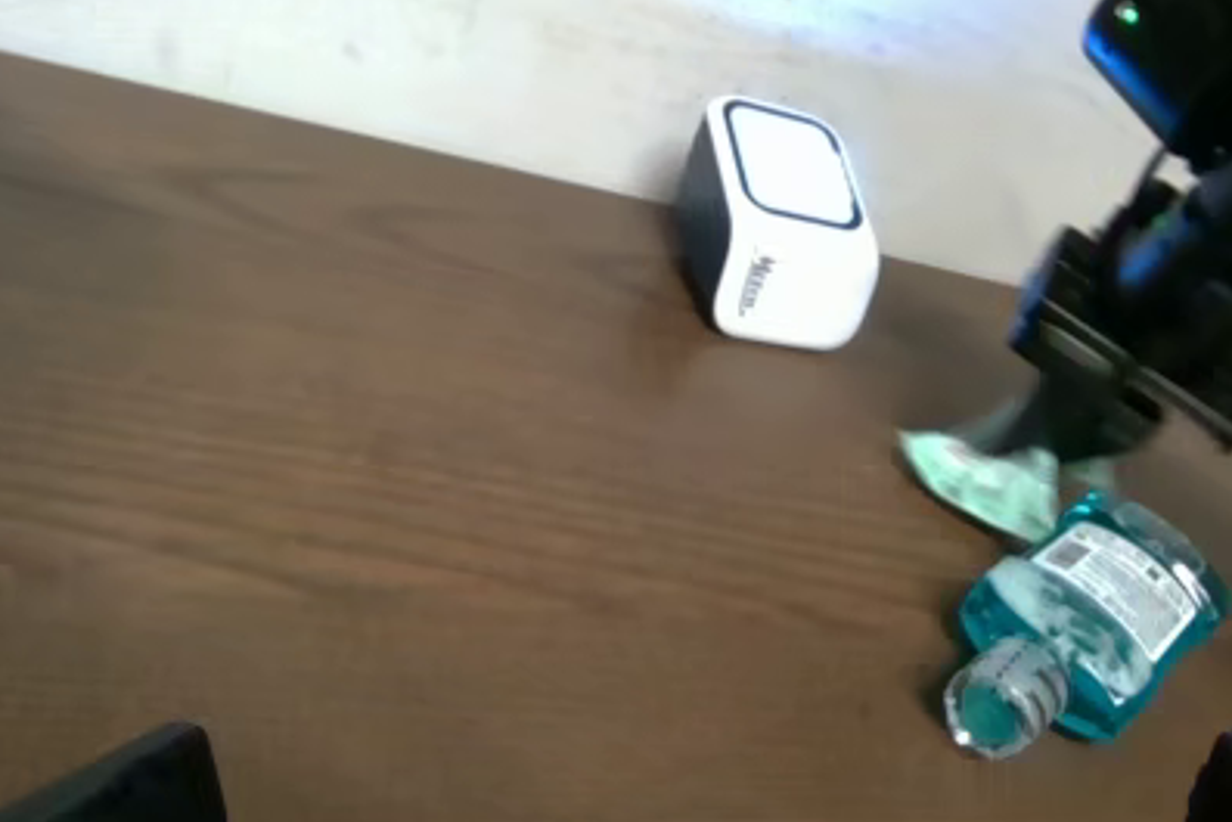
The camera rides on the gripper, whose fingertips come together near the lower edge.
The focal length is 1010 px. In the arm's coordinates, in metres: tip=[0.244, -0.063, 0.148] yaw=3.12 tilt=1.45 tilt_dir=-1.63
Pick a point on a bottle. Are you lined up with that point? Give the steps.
Bottle: at (1087, 612)
Where the gripper would land if lowered vertically: below the picture
Error right in the picture ≈ 0.193 m
Error up in the picture ≈ 0.209 m
Picture right, in the arm's axes = (cos(yaw), sin(yaw)) = (cos(3.12), sin(3.12)) = (-1.000, 0.022)
Picture up, in the arm's axes = (-sin(yaw), cos(yaw)) = (-0.022, -1.000)
Move = error right × picture right + error up × picture up = 0.193 × (-1.000, 0.022) + 0.209 × (-0.022, -1.000) = (-0.198, -0.205) m
Goal = tip + move = (0.244, -0.063) + (-0.198, -0.205) = (0.046, -0.268) m
Length of the move = √((-0.198)² + (-0.205)²) = 0.285 m
Lined up (within 0.02 m)? 0.285 ≥ 0.02, so no
